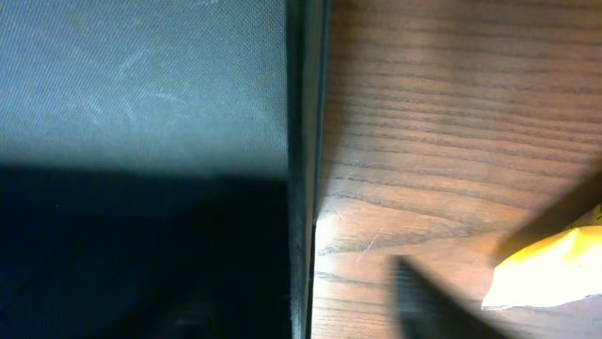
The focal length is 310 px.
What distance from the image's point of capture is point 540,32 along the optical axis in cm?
9.9

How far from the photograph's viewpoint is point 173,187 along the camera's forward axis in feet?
0.49

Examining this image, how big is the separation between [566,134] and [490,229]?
56 millimetres

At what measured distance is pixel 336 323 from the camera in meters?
0.22

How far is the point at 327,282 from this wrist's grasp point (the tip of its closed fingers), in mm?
102

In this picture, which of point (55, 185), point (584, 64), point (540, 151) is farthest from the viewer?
point (55, 185)

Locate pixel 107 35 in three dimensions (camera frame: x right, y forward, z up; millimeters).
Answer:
(-68, 108, 47)

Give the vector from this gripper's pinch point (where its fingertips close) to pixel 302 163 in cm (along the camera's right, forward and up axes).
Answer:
(0.2, 4.0, 3.7)

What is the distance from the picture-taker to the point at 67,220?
161 mm

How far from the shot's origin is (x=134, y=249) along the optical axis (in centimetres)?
15.7

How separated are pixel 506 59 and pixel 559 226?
0.10 meters

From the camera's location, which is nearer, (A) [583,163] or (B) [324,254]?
(A) [583,163]

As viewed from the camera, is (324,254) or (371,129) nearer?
(371,129)

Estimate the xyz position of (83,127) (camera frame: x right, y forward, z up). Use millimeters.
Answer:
(-94, 132, 18)

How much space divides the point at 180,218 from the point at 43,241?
7.0 cm

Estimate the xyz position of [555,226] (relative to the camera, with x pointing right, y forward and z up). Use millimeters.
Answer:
(125, 147, -28)

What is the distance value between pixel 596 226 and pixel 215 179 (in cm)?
16.4

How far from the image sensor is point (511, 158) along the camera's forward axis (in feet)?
0.42

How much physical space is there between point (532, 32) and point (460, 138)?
0.04 metres

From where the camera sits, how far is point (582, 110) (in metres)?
0.11

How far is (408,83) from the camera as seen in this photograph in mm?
112

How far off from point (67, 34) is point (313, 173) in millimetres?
107

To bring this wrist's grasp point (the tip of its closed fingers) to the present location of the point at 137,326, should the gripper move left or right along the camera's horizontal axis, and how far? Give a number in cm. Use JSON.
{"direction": "left", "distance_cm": 2.9}

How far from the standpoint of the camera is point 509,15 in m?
0.10

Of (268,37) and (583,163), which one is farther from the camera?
(583,163)

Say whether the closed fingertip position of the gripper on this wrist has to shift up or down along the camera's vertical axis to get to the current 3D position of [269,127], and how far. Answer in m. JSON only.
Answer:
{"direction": "up", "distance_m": 0.051}

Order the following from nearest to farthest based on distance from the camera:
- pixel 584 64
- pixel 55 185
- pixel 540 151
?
pixel 584 64, pixel 540 151, pixel 55 185
